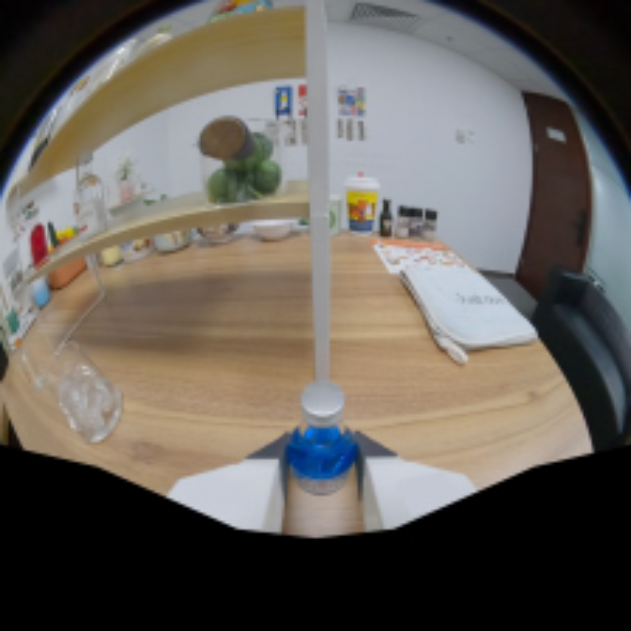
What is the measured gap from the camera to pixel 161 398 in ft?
0.663

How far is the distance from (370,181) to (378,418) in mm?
522

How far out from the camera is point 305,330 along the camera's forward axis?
0.289m

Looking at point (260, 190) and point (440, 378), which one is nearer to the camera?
point (260, 190)

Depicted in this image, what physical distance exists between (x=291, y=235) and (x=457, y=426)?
1.825ft

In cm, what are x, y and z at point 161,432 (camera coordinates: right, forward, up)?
(-13.8, 17.1, -10.4)

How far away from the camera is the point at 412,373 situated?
231 mm

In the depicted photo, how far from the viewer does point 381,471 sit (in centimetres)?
8.1

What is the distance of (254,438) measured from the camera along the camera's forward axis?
178mm

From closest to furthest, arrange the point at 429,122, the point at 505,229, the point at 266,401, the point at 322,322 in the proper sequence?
the point at 322,322 < the point at 266,401 < the point at 429,122 < the point at 505,229

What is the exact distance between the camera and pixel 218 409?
19.9cm

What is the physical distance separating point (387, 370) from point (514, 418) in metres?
0.152

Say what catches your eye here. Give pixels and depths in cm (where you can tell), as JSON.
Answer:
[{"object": "thin white post", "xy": [319, 212], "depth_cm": 13.3}, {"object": "dark chair", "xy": [592, 339]}, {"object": "plant", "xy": [240, 161]}, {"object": "open booklet", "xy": [466, 302], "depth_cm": 29.9}, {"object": "white cap", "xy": [322, 404]}, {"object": "clear glass", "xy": [85, 401]}]

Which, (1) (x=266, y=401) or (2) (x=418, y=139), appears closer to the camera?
(1) (x=266, y=401)

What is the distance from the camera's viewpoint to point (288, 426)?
0.188m

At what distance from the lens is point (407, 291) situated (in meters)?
0.363

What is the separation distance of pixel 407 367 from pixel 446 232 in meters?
2.189

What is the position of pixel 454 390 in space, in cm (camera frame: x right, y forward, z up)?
(13.8, 20.8, -7.2)
